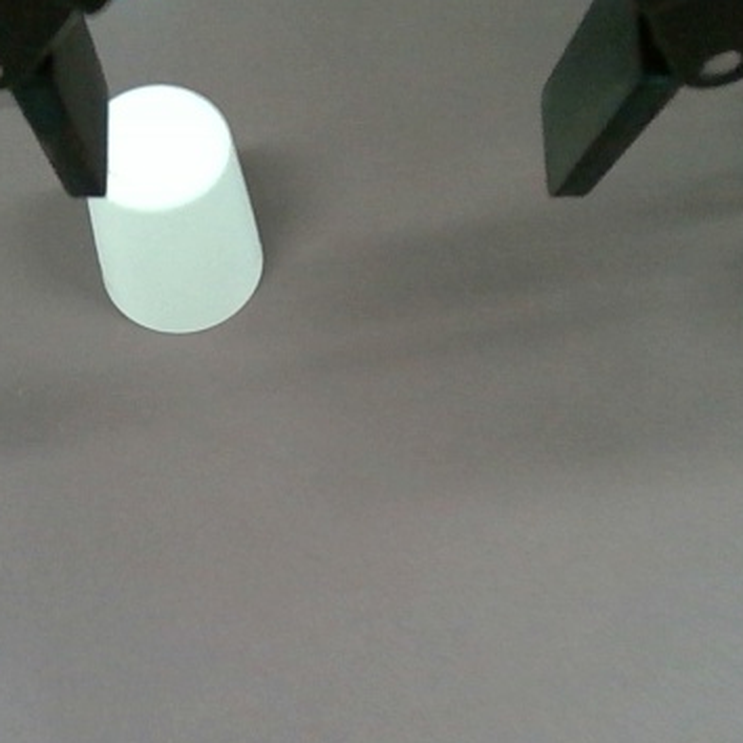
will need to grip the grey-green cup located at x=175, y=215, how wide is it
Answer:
The grey-green cup located at x=175, y=215: about 63 millimeters.
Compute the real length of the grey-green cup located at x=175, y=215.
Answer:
My estimate is 103 millimeters.
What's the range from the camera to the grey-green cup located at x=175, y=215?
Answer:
Estimated at 293 millimeters.
